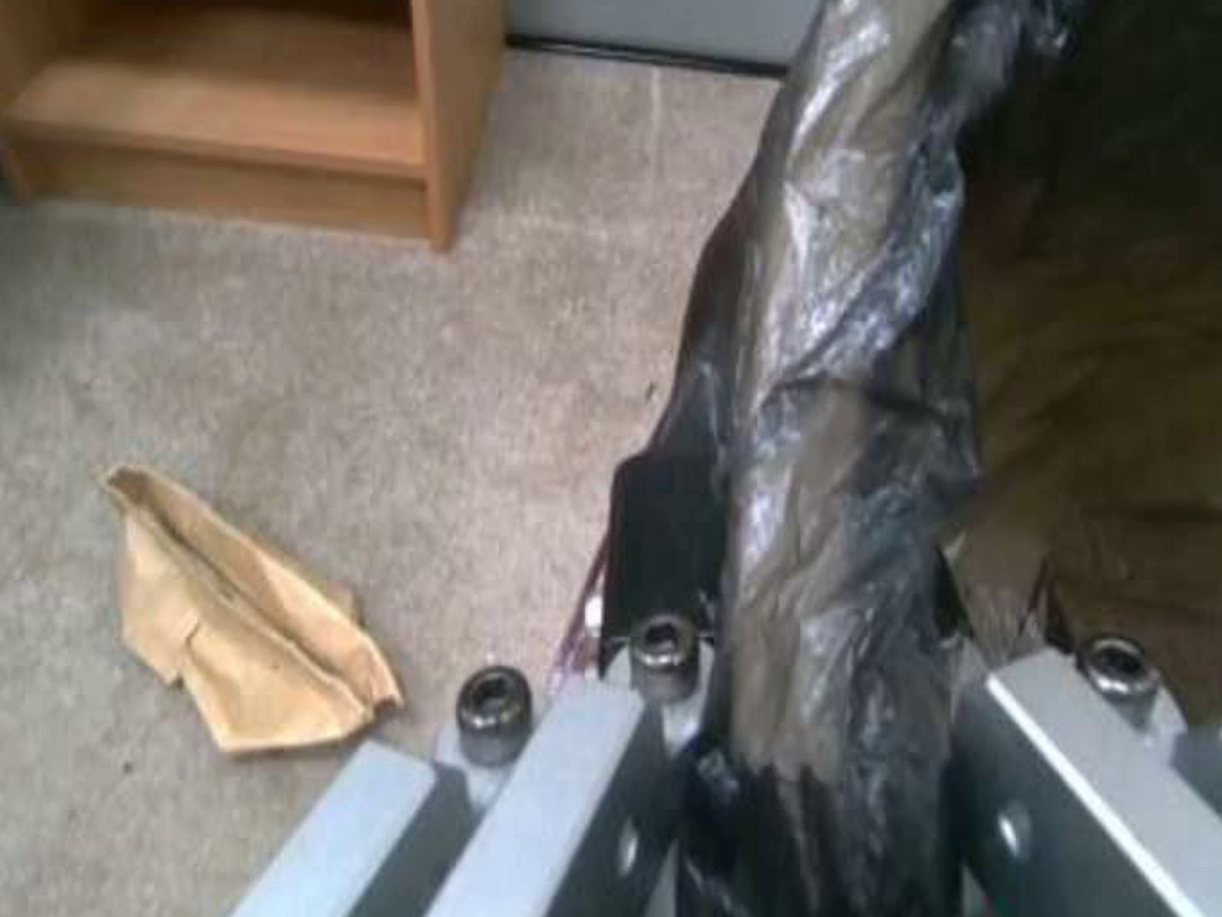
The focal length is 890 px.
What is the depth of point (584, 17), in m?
1.036
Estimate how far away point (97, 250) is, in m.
0.750
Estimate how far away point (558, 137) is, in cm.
95.1
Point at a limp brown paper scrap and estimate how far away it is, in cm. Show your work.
Location: (268, 646)
Opposite edges: (109, 477), (346, 735)
Size in pixels = sqrt((346 - 109)^2 + (735 - 477)^2) = 350 px
Actual size ≈ 21.8 cm
Distance from the camera = focal length * actual size / size in pixels = 890 * 21.8 / 350 = 55.4 cm
